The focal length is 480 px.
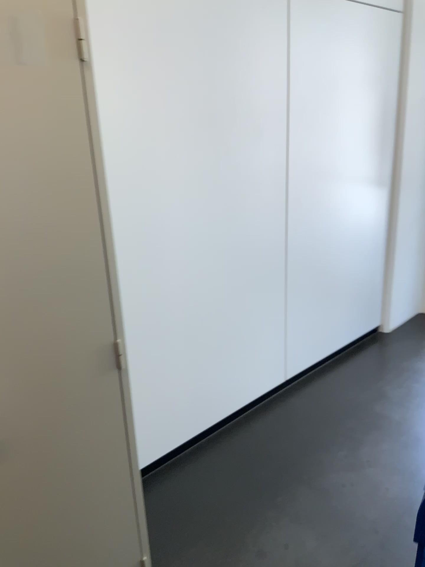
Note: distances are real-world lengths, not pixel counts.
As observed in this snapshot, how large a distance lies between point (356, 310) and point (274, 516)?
173 centimetres

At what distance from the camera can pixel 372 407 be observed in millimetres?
2654

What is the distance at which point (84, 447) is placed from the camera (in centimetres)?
133

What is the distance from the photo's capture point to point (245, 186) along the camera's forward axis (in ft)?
7.53

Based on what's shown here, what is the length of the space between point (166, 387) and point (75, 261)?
3.81 feet

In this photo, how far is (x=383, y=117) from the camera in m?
3.09

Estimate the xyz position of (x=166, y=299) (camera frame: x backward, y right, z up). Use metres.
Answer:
(-2.09, -0.20, -0.10)

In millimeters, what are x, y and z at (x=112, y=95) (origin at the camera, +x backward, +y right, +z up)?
(-1601, -332, 613)

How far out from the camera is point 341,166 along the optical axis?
2.83 metres

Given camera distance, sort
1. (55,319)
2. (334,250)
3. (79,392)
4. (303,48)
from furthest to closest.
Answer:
(334,250), (303,48), (79,392), (55,319)

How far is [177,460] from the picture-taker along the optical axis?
7.55 ft

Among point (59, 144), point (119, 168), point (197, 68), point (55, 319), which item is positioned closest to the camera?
point (59, 144)

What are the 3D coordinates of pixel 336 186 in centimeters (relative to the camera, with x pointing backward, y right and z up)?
(-284, 75, 54)

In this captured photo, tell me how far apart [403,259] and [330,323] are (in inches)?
32.6

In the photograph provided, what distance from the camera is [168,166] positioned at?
1952 mm

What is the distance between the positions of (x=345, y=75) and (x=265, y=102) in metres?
0.70

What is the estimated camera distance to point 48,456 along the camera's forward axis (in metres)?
1.25

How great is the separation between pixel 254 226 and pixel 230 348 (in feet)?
2.09

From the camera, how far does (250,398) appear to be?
8.73 feet

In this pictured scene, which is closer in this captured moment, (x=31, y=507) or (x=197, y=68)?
(x=31, y=507)

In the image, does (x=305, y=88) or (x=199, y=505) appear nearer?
(x=199, y=505)

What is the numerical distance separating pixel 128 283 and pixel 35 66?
101 cm

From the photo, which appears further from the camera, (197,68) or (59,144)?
(197,68)
